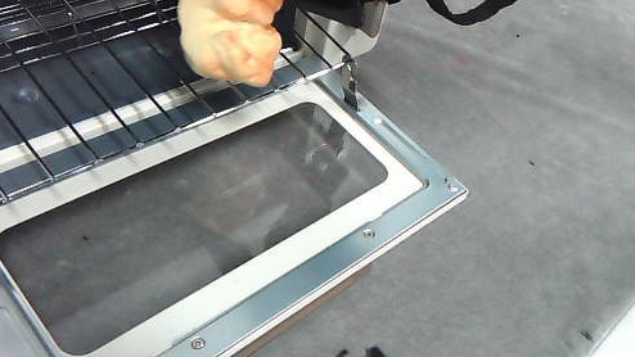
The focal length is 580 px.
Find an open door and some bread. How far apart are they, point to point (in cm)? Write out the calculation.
Open door: pixel (211, 240), depth ≈ 38.1 cm
Bread: pixel (229, 8), depth ≈ 27.9 cm
Gap in the image plane ≈ 11.9 cm
Depth gap = 38.1 − 27.9 = 10.2 cm
Distance = √(gap in the image plane² + depth gap²) = √(11.9² + 10.2²) = 15.7 cm
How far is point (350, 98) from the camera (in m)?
0.43
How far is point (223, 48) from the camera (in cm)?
28.8
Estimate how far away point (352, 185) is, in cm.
43.9
